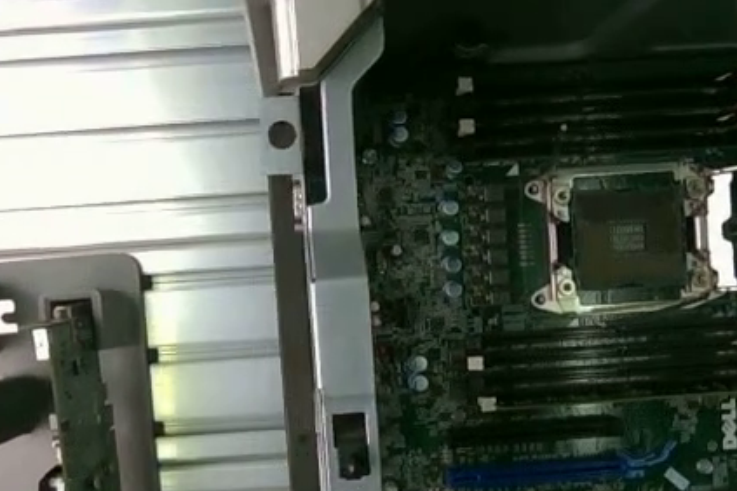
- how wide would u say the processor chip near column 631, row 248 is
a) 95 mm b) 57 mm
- b
